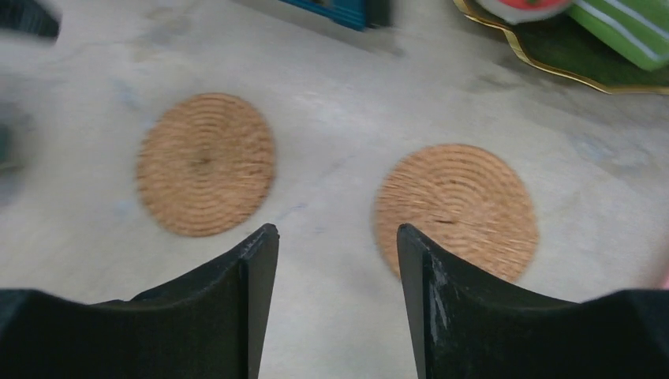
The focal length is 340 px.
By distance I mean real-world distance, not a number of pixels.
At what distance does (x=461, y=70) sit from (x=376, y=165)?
0.289ft

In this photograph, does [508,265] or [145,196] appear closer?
[508,265]

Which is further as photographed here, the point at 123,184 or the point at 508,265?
the point at 123,184

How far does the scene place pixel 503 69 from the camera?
231mm

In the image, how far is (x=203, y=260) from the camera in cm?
23.9

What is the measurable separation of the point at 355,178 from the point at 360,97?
0.06m

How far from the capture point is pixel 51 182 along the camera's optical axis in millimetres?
267

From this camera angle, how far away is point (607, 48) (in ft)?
0.68

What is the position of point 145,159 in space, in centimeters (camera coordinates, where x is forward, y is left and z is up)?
(25.3, 14.6, 2.7)

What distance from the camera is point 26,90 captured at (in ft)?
0.94

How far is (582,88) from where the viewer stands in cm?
22.2

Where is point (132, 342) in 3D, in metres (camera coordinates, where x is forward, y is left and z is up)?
(0.051, 0.031, -0.022)

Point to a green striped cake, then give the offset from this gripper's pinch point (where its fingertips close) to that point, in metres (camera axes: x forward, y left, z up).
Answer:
[624,24], offset (0.041, -0.161, 0.111)

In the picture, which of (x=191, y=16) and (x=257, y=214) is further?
(x=191, y=16)

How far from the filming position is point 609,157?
0.21 metres

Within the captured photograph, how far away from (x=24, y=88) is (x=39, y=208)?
0.356 feet

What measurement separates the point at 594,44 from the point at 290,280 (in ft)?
0.80

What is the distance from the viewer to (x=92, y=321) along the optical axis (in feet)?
0.14
